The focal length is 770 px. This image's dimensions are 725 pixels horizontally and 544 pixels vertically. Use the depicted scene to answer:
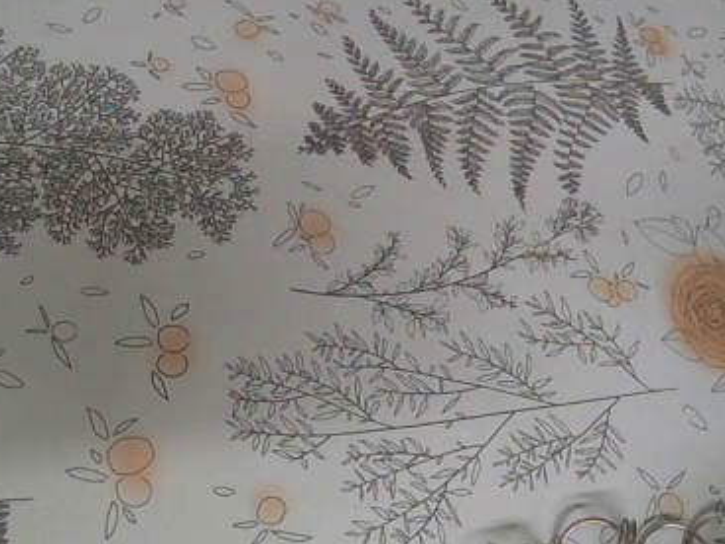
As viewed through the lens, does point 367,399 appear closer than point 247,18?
Yes

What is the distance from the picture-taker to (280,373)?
0.767ft

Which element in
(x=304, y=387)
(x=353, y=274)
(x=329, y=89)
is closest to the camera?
(x=304, y=387)

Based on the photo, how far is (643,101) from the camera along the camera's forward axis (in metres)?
0.321

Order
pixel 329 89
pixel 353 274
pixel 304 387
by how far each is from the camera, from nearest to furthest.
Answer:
1. pixel 304 387
2. pixel 353 274
3. pixel 329 89

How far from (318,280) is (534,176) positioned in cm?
9.6

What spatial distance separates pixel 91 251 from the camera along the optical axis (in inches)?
9.19

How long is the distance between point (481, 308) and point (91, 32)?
0.164m

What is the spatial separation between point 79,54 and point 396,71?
0.372ft

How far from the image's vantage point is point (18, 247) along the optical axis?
0.228 meters

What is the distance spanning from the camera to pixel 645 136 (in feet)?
1.028

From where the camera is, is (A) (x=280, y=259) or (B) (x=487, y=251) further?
(B) (x=487, y=251)

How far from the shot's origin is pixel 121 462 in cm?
21.1

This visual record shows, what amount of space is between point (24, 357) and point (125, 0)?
0.442 feet

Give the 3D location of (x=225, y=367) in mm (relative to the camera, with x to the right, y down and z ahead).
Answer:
(-42, 29, 230)

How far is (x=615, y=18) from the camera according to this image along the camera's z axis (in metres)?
0.336

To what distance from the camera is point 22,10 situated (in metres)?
0.261

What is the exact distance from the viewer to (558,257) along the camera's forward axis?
0.916 ft

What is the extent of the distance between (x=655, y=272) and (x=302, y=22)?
160 millimetres

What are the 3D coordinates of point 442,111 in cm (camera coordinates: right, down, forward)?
(2.9, -5.9, 29.1)

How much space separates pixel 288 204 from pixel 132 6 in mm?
92

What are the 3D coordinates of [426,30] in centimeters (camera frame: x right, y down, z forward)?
(2.4, -9.3, 30.5)

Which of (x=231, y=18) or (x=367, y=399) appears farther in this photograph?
(x=231, y=18)
